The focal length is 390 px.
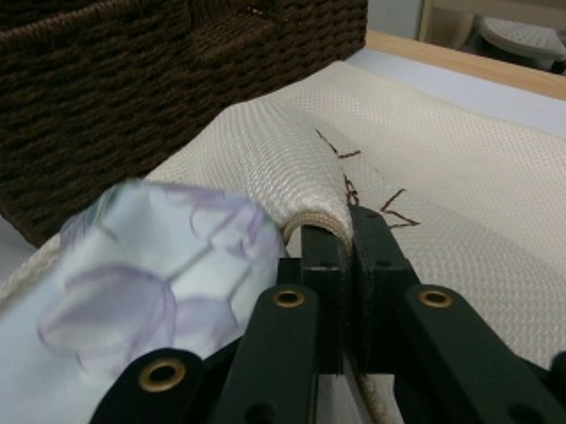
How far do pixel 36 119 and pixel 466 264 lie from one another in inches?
9.44

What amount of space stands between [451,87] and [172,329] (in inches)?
13.26

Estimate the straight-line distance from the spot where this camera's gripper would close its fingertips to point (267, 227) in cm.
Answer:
2.1

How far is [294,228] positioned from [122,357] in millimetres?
63

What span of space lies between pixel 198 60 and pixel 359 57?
0.201m

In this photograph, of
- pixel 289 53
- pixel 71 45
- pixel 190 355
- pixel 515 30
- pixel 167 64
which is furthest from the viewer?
pixel 515 30

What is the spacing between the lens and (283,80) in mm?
337

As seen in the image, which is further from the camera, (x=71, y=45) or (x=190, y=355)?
(x=71, y=45)

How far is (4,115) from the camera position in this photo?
19.8cm

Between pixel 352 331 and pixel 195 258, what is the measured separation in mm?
64

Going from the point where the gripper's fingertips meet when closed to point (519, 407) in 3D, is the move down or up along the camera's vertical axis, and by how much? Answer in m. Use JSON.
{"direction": "down", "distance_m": 0.018}

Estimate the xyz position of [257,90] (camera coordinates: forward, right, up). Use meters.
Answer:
(0.319, -0.021, 0.100)

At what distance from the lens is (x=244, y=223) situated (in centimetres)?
12.5

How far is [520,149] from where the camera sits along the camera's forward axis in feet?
0.888

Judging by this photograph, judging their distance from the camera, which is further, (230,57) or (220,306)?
(230,57)

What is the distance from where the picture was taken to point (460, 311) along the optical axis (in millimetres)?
65

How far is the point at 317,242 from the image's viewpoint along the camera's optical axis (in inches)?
3.55

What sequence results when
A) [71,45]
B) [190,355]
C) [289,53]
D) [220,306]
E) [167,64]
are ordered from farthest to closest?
[289,53]
[167,64]
[71,45]
[220,306]
[190,355]

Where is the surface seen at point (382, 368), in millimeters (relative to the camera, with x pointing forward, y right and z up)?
(79, 21, -33)

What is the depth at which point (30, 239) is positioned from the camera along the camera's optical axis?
236 mm

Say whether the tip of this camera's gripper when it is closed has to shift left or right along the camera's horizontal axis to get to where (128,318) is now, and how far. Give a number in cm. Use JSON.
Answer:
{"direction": "left", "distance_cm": 6.4}

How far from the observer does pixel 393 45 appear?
1.425 feet

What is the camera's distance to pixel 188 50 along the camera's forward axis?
0.256m

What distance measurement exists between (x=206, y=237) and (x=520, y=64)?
1.813m

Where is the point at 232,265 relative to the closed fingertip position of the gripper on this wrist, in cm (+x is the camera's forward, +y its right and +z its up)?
(0.7, -3.1, -1.0)

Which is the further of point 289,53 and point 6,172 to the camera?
point 289,53

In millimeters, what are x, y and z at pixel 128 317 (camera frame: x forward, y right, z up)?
(125, -49, -34)
